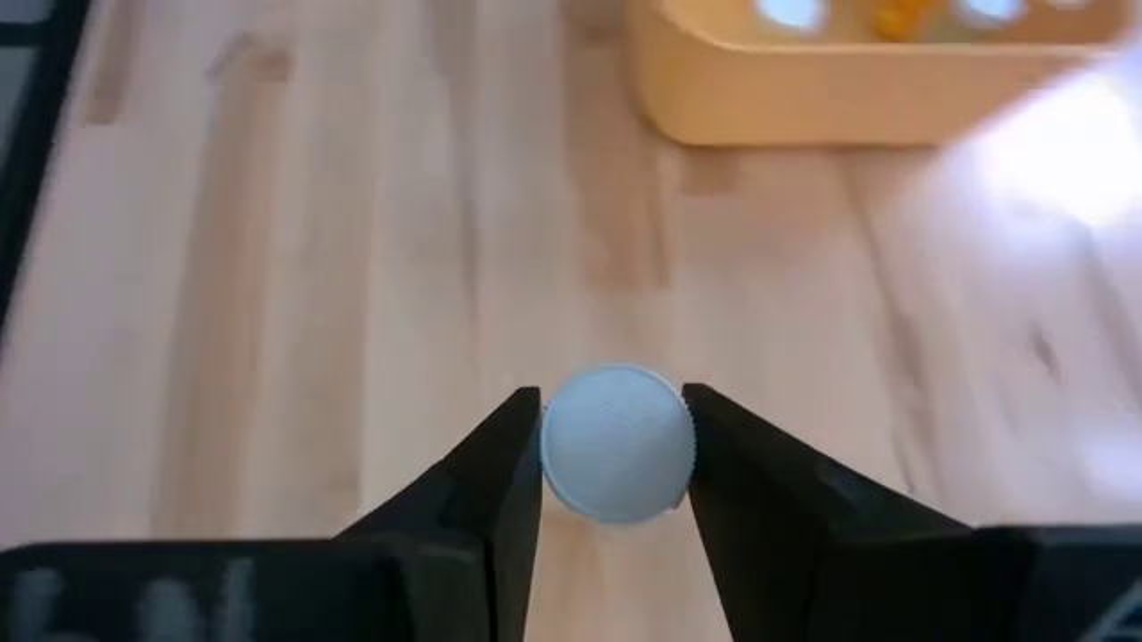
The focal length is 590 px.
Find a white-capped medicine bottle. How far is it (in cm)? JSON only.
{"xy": [618, 443], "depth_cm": 9.4}
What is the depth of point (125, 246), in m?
0.243
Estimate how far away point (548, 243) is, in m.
0.260
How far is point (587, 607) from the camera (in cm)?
21.1
